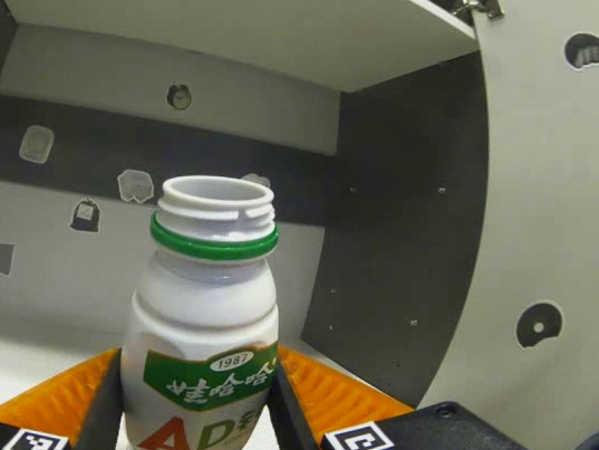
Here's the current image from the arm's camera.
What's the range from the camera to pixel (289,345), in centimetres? 49.5
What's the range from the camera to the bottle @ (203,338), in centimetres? 8.6
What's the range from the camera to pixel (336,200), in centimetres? 49.7
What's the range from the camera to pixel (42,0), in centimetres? 22.7
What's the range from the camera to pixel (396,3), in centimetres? 25.5
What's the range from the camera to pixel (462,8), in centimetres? 28.1
